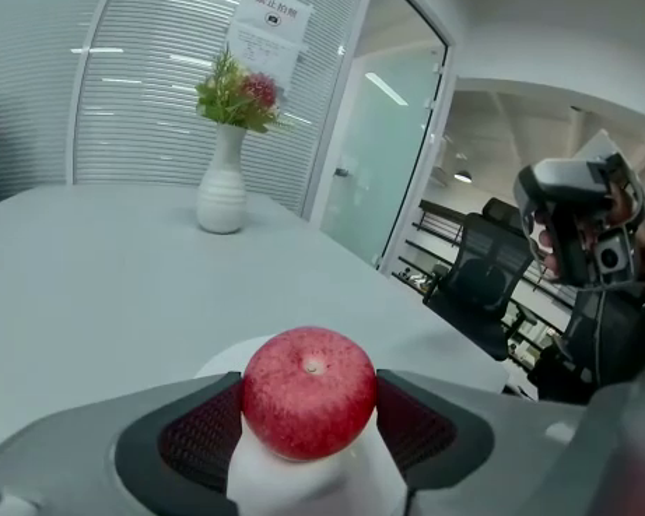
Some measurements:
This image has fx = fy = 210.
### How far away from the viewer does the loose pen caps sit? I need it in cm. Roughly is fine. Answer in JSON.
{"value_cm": null}

### How far is the spot at pixel [333, 169] from where the picture was taken? I need it in cm. Roughly is fine. Answer in JSON.
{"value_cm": 222}

### Where in the image can you see the apple? Answer in JSON.
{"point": [307, 392]}

